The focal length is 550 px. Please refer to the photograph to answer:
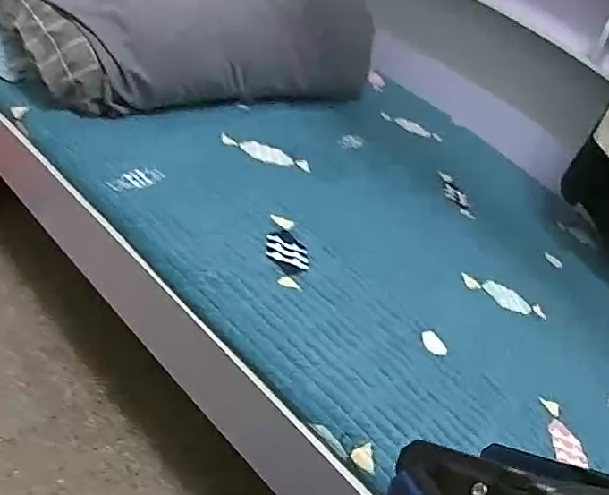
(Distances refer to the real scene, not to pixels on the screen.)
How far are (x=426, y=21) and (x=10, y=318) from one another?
1412mm

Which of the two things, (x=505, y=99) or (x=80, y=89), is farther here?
(x=505, y=99)

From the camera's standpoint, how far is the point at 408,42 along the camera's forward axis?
163.0 centimetres

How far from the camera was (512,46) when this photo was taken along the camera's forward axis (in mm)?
1422

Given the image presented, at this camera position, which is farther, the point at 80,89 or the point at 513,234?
the point at 513,234

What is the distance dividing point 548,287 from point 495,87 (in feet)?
2.37

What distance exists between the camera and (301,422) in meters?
0.60

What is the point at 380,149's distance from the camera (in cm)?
123.1

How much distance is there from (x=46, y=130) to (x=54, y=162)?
0.08 metres

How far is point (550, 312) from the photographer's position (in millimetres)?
950

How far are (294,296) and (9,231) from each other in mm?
868

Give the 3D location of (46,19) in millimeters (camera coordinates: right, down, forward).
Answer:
(-426, -423, 843)

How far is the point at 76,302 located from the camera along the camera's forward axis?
1124 mm

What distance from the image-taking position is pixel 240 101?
1174mm

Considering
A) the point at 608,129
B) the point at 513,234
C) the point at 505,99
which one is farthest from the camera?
the point at 505,99

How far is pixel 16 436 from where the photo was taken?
83.2cm

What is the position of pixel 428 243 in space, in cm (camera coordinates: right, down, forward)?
(22.3, -1.2, 96.8)

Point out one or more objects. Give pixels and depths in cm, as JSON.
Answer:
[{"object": "bed", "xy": [215, 371], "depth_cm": 66.9}, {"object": "floor", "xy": [37, 389], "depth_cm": 92.2}]
